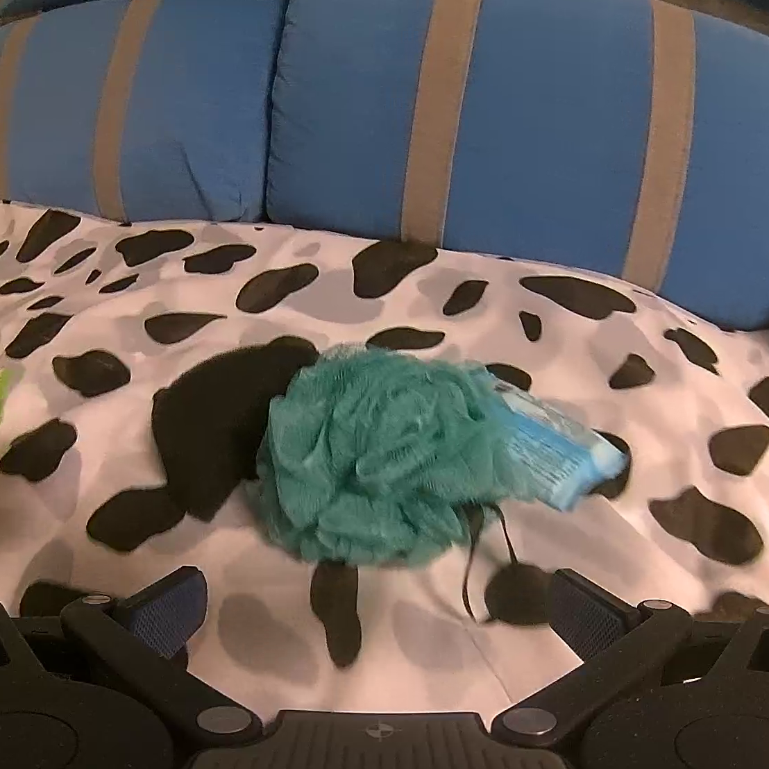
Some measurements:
If the image were rotated 180 degrees, which side of the teal bath pouf would the light blue packet seen at (560, 451) be on, left or right?
Answer:
Left
Would moving the teal bath pouf leftward in the camera view bring it horizontally closer to the light blue packet seen at (560, 451)?
Answer:
No
Suppose the image were accidentally flipped top-to-bottom. On which side of centre would the cow-print cover seen at (635, 561) then be, left or right?
Answer:
Right
